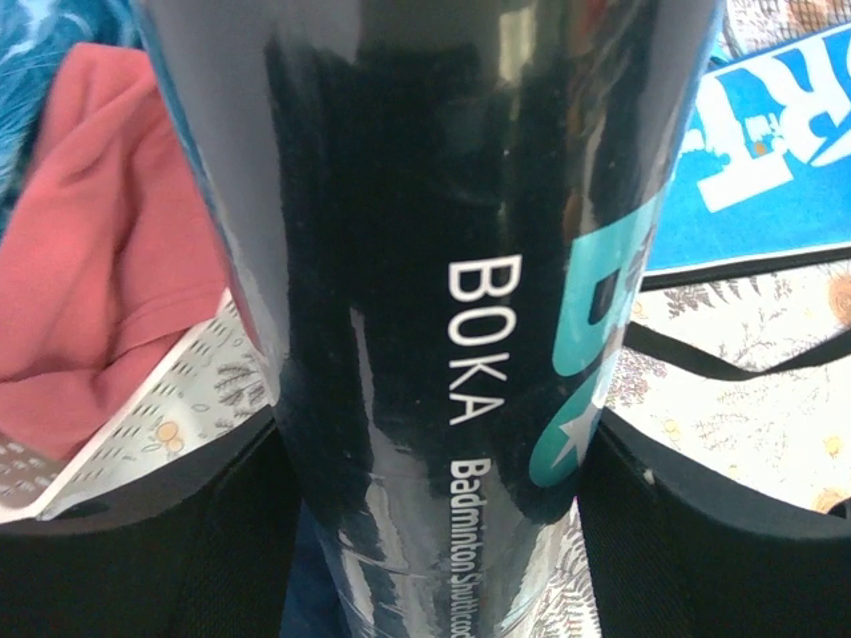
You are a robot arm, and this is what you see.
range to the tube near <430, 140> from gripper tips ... 10.6 centimetres
